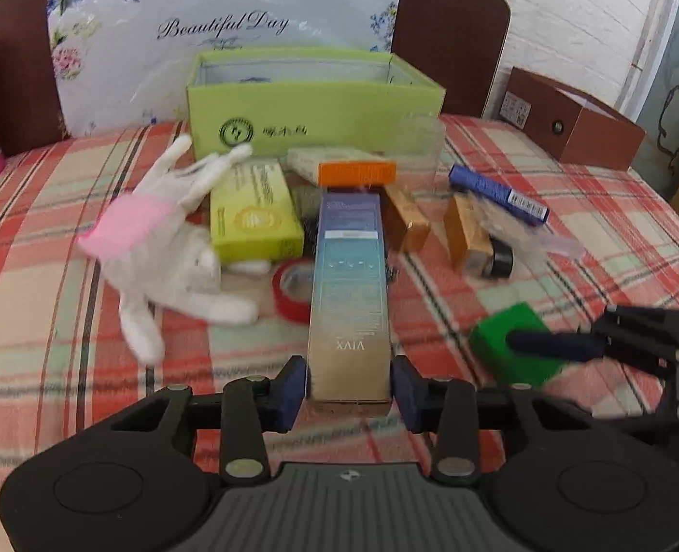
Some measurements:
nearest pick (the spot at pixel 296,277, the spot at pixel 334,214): the spot at pixel 334,214
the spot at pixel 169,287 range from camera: 23.7 cm
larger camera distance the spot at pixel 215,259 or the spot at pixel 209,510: the spot at pixel 215,259
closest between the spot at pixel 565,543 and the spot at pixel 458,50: the spot at pixel 565,543
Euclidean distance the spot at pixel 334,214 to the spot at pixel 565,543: 19.1 cm
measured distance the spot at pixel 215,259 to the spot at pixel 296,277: 5.8 cm
